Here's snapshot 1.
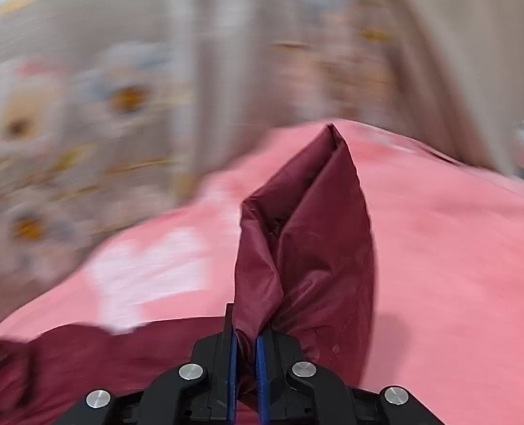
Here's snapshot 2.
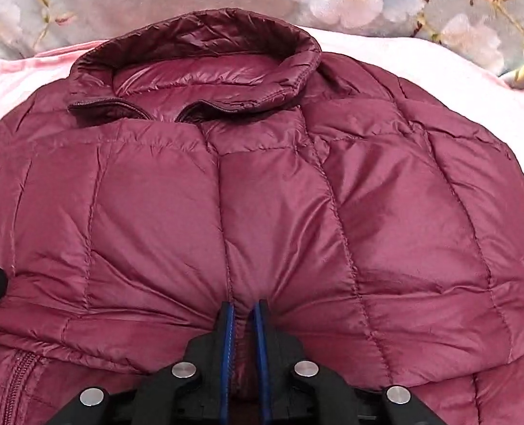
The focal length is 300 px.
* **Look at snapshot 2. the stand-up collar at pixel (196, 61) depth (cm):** 24.9
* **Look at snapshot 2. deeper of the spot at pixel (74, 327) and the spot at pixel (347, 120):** spot at pixel (347, 120)
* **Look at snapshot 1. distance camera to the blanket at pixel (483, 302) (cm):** 21.0
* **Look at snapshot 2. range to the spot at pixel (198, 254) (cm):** 11.9
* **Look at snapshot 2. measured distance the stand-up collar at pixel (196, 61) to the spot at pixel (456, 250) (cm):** 25.4
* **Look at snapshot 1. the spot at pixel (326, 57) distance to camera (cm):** 52.8
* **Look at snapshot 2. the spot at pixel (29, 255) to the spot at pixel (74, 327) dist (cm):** 5.7
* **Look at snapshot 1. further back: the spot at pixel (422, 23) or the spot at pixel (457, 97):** spot at pixel (457, 97)
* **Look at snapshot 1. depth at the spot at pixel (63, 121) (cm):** 39.9
